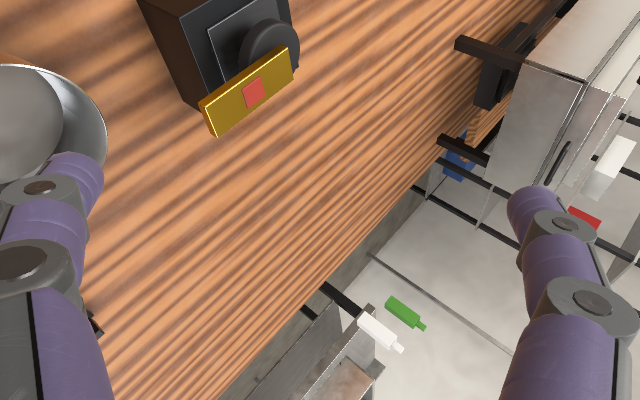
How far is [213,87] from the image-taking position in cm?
52.9

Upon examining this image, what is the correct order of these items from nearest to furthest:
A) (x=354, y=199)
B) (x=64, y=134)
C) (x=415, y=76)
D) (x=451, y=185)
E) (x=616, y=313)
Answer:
1. (x=616, y=313)
2. (x=64, y=134)
3. (x=415, y=76)
4. (x=354, y=199)
5. (x=451, y=185)

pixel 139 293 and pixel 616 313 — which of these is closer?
pixel 616 313

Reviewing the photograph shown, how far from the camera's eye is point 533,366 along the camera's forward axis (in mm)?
73

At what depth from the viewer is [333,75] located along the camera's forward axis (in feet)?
2.86

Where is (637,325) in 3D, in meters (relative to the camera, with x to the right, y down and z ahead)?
(0.062, 0.025, 0.081)

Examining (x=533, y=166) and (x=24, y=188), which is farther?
(x=533, y=166)

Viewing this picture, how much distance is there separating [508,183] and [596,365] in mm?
1512

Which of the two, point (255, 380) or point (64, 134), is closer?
point (64, 134)

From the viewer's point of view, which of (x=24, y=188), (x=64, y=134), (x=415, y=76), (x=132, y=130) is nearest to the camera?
(x=24, y=188)

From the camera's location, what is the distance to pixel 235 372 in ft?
4.14

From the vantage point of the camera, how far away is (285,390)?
2.31m

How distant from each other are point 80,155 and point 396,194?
1484mm

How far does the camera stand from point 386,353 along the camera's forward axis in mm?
3944

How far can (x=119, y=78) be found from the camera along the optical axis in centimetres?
52.4

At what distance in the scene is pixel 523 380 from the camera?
71mm

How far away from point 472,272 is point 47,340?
463.8 cm

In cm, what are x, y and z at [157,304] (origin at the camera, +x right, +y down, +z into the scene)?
(-31.8, 20.4, 81.0)

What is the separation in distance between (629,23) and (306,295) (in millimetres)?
1248

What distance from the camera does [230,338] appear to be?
44.15 inches

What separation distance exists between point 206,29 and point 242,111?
0.10m

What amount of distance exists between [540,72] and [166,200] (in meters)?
1.00

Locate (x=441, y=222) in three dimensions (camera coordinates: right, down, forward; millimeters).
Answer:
(1389, 257, 4734)
